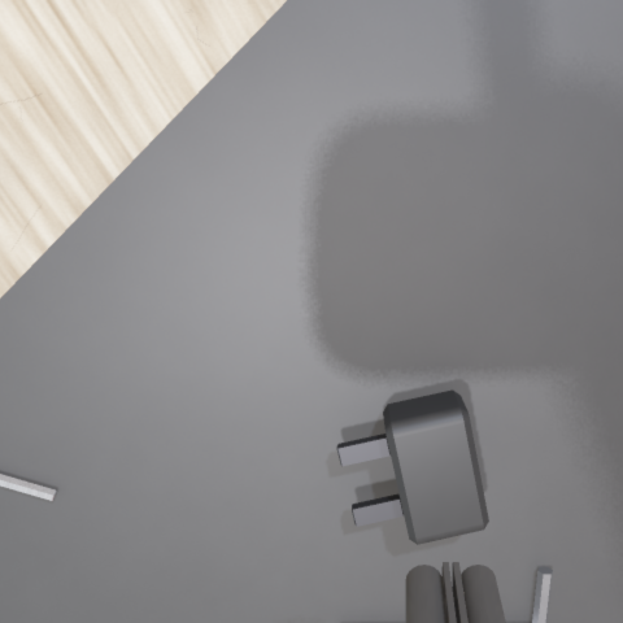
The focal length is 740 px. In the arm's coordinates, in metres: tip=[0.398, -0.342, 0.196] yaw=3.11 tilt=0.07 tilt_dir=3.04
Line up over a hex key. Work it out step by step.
Hex key: pixel (543, 595)
Where the gripper would land: (402, 388)
Gap right in the picture ≈ 0.050 m
Gap up in the picture ≈ -0.076 m
Picture right, in the arm's axes = (cos(yaw), sin(yaw)) = (cos(3.11), sin(3.11)) = (-1.000, 0.032)
Picture up, in the arm's axes = (-sin(yaw), cos(yaw)) = (-0.032, -1.000)
Move = gap right × picture right + gap up × picture up = 0.050 × (-1.000, 0.032) + (-0.076) × (-0.032, -1.000) = (-0.048, 0.078) m
Goal = tip + move = (0.398, -0.342) + (-0.048, 0.078) = (0.350, -0.264) m
Length of the move = √((-0.048)² + 0.078²) = 0.092 m
Lined up before moving (within 0.02 m)? 0.092 ≥ 0.02, so no
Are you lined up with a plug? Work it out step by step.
Plug: pixel (425, 469)
Where the gripper would land: (402, 388)
Gap right in the picture ≈ 0.006 m
Gap up in the picture ≈ -0.019 m
Picture right, in the arm's axes = (cos(yaw), sin(yaw)) = (cos(3.11), sin(3.11)) = (-1.000, 0.032)
Picture up, in the arm's axes = (-sin(yaw), cos(yaw)) = (-0.032, -1.000)
Move = gap right × picture right + gap up × picture up = 0.006 × (-1.000, 0.032) + (-0.019) × (-0.032, -1.000) = (-0.005, 0.019) m
Goal = tip + move = (0.398, -0.342) + (-0.005, 0.019) = (0.393, -0.323) m
Length of the move = √((-0.005)² + 0.019²) = 0.01965 m
Lined up (within 0.02 m)? 0.01965 < 0.02, so yes
